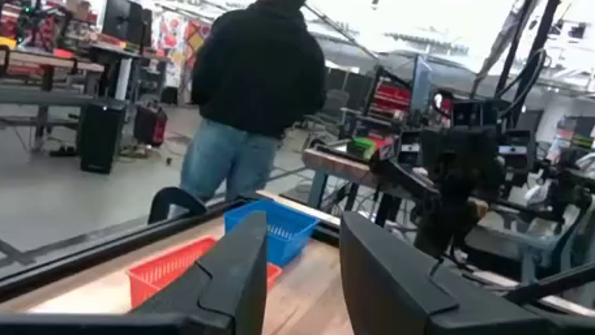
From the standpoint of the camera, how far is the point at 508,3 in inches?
181.19

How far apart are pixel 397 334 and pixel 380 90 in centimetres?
297.7

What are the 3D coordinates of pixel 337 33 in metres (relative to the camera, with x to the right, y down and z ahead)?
(0.459, -1.577, 4.968)

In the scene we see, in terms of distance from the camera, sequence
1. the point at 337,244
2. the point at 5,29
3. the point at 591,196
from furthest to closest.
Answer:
the point at 5,29, the point at 591,196, the point at 337,244

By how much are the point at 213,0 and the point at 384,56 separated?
2.142 meters

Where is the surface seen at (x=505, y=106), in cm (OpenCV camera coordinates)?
(33.5, -9.9, 70.3)

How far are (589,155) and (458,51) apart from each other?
3.334 metres

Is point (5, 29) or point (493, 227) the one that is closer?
point (493, 227)

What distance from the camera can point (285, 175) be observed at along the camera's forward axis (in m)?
4.568

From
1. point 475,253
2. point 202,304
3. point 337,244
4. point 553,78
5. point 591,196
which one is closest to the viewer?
point 202,304

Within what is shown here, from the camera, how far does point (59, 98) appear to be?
3386 millimetres

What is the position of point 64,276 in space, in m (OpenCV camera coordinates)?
(-0.266, 0.125, 0.466)

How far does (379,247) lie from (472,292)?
0.021m

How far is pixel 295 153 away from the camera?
545.8 centimetres

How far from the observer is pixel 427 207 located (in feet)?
2.370

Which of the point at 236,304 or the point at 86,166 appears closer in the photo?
the point at 236,304

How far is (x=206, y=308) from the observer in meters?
0.059

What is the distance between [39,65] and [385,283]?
3.876 meters

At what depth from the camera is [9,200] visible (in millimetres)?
2585

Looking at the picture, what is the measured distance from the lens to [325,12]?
16.166 ft

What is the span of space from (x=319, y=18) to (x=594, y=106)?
3.055 m

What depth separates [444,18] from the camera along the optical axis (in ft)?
15.852

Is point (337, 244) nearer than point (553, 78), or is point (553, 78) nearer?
point (337, 244)
